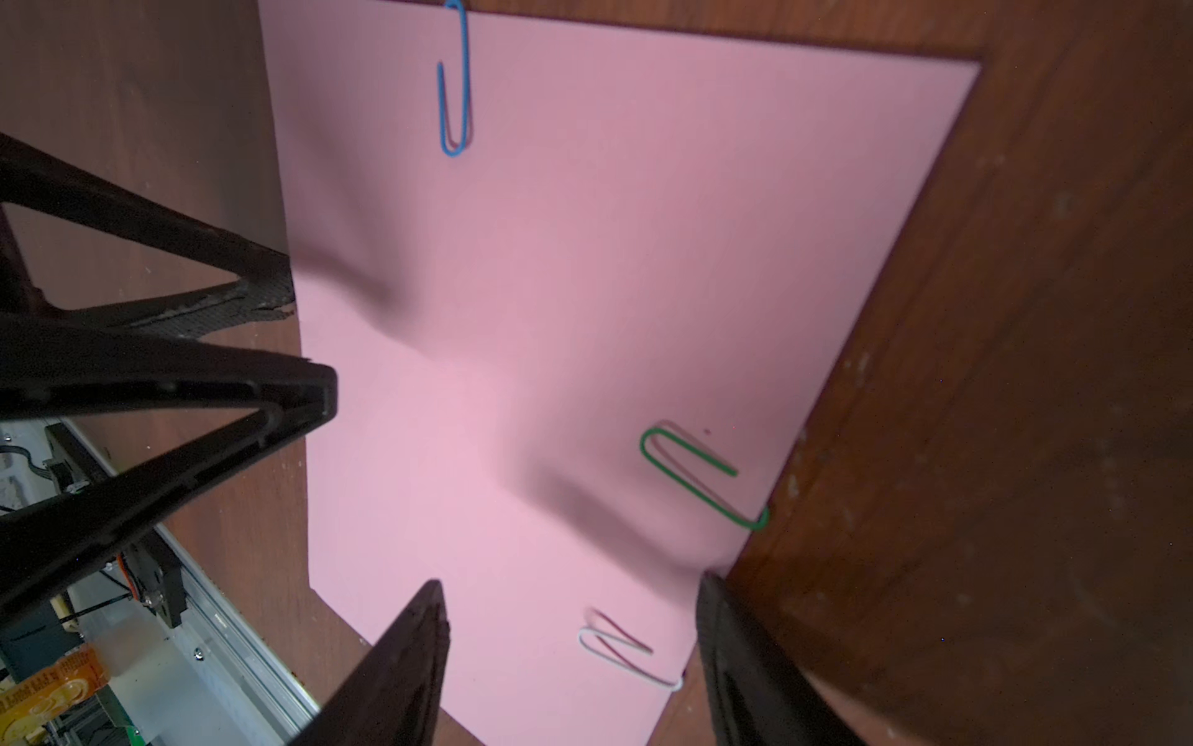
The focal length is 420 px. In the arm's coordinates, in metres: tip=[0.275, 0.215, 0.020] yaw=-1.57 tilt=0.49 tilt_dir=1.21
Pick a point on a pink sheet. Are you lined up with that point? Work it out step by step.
Pink sheet: pixel (581, 291)
Where the gripper would land: (604, 561)
Error right in the picture: about -0.007 m
Error up in the picture: about 0.064 m
Picture right, in the arm's axes = (cos(yaw), sin(yaw)) = (cos(-1.57), sin(-1.57)) = (0.001, -1.000)
Picture up, in the arm's axes = (-sin(yaw), cos(yaw)) = (1.000, 0.001)
Move = error right * picture right + error up * picture up = -0.007 * (0.001, -1.000) + 0.064 * (1.000, 0.001) = (0.064, 0.007) m
Goal = tip + move = (0.275, 0.215) + (0.064, 0.007) = (0.339, 0.222) m
Distance to move = sqrt(0.064^2 + 0.007^2) = 0.064 m
Lined up (within 0.02 m)? 0.064 >= 0.02, so no
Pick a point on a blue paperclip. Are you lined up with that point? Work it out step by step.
Blue paperclip: pixel (456, 84)
Where the gripper would land: (604, 561)
Error right in the picture: about -0.038 m
Error up in the picture: about 0.104 m
Picture right, in the arm's axes = (cos(yaw), sin(yaw)) = (cos(-1.57), sin(-1.57)) = (0.001, -1.000)
Picture up, in the arm's axes = (-sin(yaw), cos(yaw)) = (1.000, 0.001)
Move = error right * picture right + error up * picture up = -0.038 * (0.001, -1.000) + 0.104 * (1.000, 0.001) = (0.104, 0.038) m
Goal = tip + move = (0.275, 0.215) + (0.104, 0.038) = (0.379, 0.253) m
Distance to move = sqrt(0.104^2 + 0.038^2) = 0.111 m
Lined up (within 0.02 m)? 0.111 >= 0.02, so no
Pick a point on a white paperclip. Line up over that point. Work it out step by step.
White paperclip: pixel (630, 653)
Where the gripper would land: (604, 561)
Error right in the picture: about 0.008 m
Error up in the picture: about -0.025 m
Picture right, in the arm's axes = (cos(yaw), sin(yaw)) = (cos(-1.57), sin(-1.57)) = (0.001, -1.000)
Picture up, in the arm's axes = (-sin(yaw), cos(yaw)) = (1.000, 0.001)
Move = error right * picture right + error up * picture up = 0.008 * (0.001, -1.000) + (-0.025) * (1.000, 0.001) = (-0.025, -0.008) m
Goal = tip + move = (0.275, 0.215) + (-0.025, -0.008) = (0.250, 0.207) m
Distance to move = sqrt((-0.025)^2 + (-0.008)^2) = 0.026 m
Already lined up (within 0.02 m)? 0.026 >= 0.02, so no
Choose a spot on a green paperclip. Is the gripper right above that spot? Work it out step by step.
Green paperclip: pixel (704, 478)
Where the gripper would land: (604, 561)
Error right in the picture: about 0.022 m
Error up in the picture: about 0.029 m
Picture right, in the arm's axes = (cos(yaw), sin(yaw)) = (cos(-1.57), sin(-1.57)) = (0.001, -1.000)
Picture up, in the arm's axes = (-sin(yaw), cos(yaw)) = (1.000, 0.001)
Move = error right * picture right + error up * picture up = 0.022 * (0.001, -1.000) + 0.029 * (1.000, 0.001) = (0.029, -0.022) m
Goal = tip + move = (0.275, 0.215) + (0.029, -0.022) = (0.304, 0.193) m
Distance to move = sqrt(0.029^2 + (-0.022)^2) = 0.036 m
Lined up (within 0.02 m)? 0.036 >= 0.02, so no
